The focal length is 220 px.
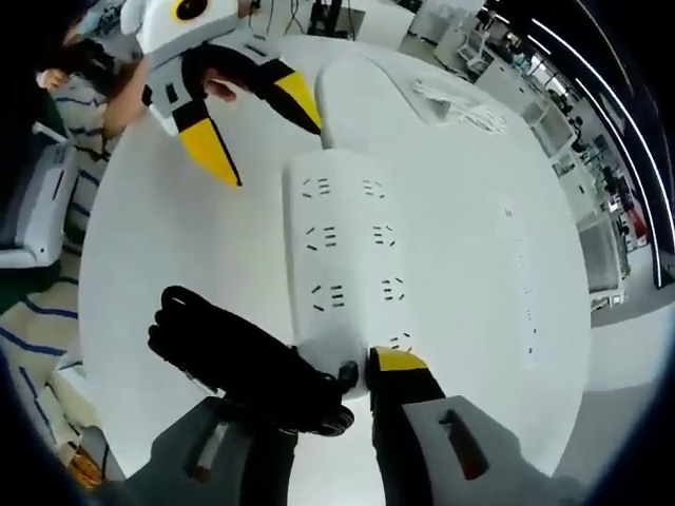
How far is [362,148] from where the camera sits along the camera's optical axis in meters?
0.26

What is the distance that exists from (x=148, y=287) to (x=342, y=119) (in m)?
0.30

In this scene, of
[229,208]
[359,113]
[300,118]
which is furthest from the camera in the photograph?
[359,113]

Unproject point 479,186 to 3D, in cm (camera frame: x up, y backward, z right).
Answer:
(10.3, -28.3, 21.8)

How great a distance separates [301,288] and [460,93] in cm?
44.7

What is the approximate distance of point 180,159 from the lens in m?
0.19

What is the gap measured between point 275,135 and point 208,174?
3.61 inches

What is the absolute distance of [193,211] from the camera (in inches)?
7.18

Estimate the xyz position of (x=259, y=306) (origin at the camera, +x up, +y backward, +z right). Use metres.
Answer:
(-0.044, -0.177, -0.065)

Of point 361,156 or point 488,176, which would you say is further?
point 488,176

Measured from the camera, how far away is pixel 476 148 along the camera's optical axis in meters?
0.31

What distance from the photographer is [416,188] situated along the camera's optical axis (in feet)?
0.82

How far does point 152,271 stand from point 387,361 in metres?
0.21

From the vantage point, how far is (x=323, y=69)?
0.988ft

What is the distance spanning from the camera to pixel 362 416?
168 mm

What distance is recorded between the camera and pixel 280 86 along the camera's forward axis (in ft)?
0.40

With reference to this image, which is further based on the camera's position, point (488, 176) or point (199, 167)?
point (488, 176)
